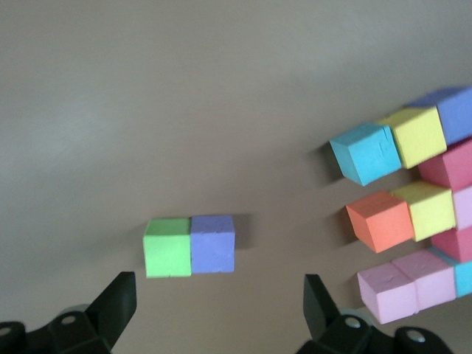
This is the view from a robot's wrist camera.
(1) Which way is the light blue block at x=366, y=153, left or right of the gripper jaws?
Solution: Right.
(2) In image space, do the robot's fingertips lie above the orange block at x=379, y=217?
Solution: No.
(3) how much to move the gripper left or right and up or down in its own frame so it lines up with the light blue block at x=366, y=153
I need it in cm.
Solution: Right 17.7cm / up 7.9cm.
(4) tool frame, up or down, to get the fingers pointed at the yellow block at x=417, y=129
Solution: Up.
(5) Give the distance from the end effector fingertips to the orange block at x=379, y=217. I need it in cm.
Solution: 31.3cm.
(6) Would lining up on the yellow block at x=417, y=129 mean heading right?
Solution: Yes.
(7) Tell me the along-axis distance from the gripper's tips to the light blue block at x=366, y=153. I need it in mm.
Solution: 216mm.
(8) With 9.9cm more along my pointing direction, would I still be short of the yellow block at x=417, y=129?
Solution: Yes.
